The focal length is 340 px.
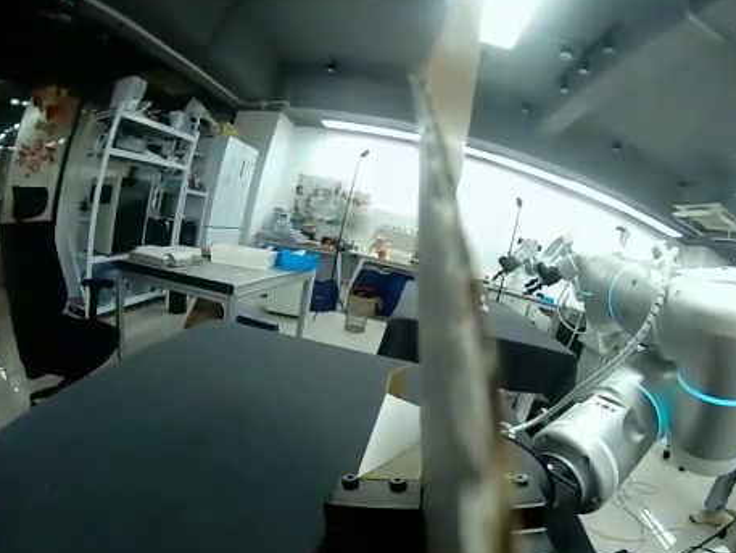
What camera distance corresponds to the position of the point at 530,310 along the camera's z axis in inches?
157.94

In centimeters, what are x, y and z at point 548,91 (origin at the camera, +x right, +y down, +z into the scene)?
(192.0, -226.5, 311.1)

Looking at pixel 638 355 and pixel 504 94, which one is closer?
pixel 638 355

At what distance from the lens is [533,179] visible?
4.51m

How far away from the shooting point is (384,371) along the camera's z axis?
2.129ft

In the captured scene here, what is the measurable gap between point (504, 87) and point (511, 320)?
331.7cm

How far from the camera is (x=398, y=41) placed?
3.06 meters

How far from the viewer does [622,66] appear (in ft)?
5.71

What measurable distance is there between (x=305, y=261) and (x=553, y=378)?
4.732 feet

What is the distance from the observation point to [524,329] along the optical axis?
138.4 centimetres

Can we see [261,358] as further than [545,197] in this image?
No

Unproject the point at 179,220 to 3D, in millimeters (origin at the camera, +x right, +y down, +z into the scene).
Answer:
(-1936, -630, 3045)

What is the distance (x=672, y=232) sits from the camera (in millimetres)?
4020

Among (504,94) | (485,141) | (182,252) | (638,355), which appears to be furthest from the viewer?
(485,141)

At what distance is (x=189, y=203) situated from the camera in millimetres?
3350

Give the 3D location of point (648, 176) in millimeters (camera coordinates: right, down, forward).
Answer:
(4048, -1742, 3660)

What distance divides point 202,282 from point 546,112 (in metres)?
3.98

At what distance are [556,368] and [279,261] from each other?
152.2cm

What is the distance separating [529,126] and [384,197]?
2254mm

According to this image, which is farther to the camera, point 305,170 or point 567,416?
point 305,170

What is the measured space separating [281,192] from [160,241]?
225.5 centimetres

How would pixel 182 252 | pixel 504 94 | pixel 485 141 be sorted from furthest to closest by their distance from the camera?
pixel 485 141 → pixel 504 94 → pixel 182 252

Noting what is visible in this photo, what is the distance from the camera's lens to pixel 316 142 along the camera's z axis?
478.0cm
